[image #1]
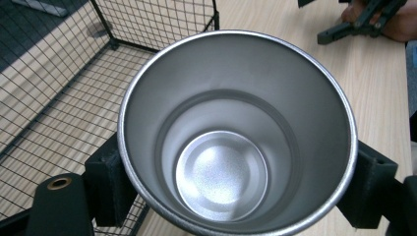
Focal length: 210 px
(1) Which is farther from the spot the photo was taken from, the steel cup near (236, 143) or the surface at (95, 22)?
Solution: the surface at (95, 22)
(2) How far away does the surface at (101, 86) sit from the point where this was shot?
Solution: 330 mm
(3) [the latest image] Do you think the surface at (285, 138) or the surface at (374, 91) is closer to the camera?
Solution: the surface at (285, 138)
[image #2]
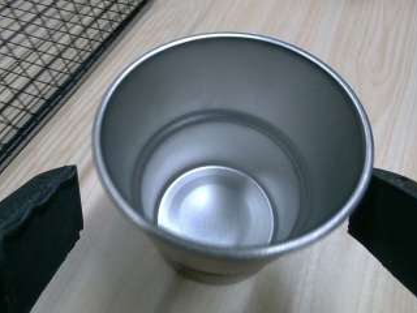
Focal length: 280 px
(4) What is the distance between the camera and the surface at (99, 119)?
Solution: 80 mm
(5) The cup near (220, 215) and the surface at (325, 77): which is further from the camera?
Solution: the cup near (220, 215)
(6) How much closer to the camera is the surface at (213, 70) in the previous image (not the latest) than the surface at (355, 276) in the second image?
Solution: 51 mm
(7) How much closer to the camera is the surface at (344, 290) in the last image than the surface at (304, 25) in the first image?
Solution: 248 mm
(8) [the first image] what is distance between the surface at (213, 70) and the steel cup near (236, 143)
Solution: 48 mm
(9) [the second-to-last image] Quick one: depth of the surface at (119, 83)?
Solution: 332 mm
